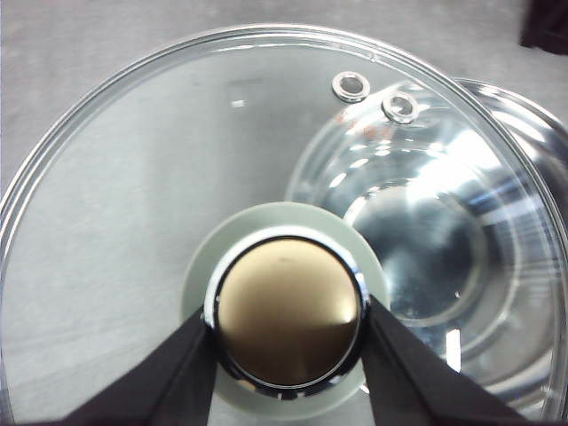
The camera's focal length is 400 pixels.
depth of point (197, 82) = 45.8 centimetres
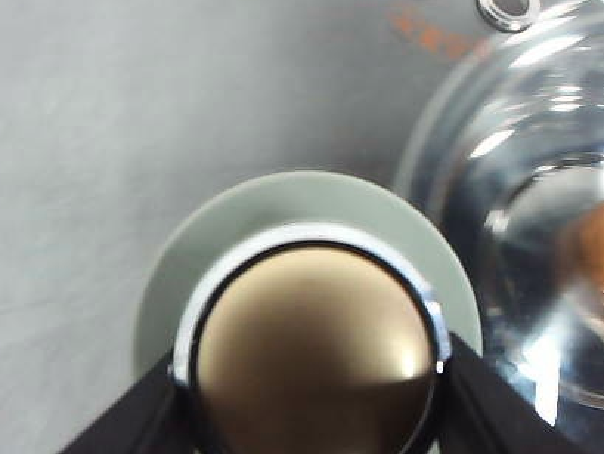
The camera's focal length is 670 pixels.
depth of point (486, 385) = 10.4 centimetres
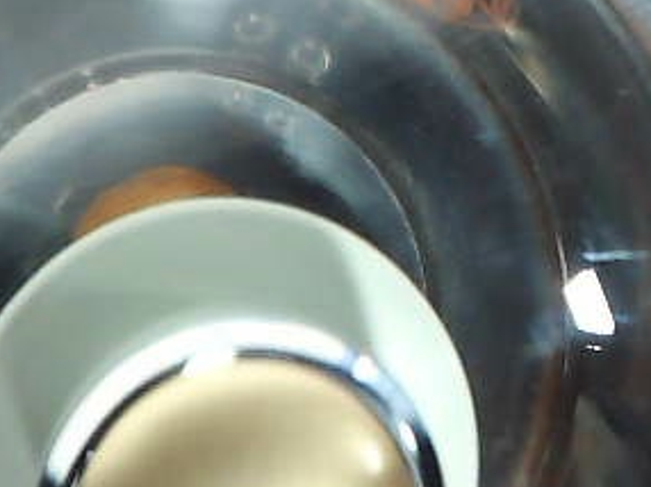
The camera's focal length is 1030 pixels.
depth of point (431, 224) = 27.7 centimetres
